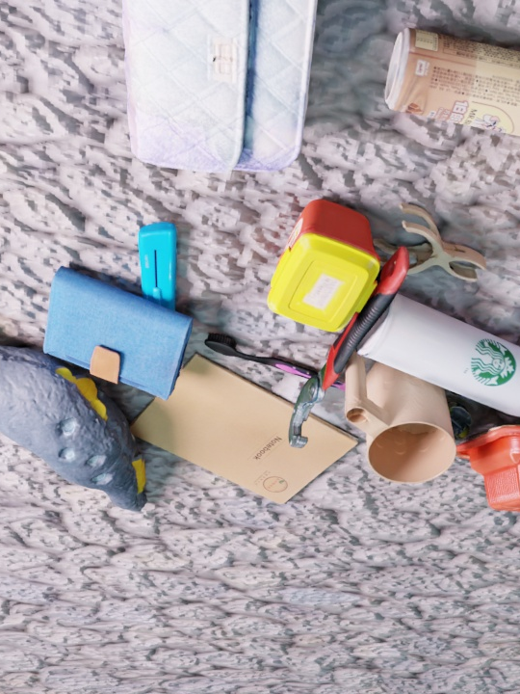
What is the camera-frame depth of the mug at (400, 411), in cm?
84.9
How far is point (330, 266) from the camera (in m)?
0.710
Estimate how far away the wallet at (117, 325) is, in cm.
83.2
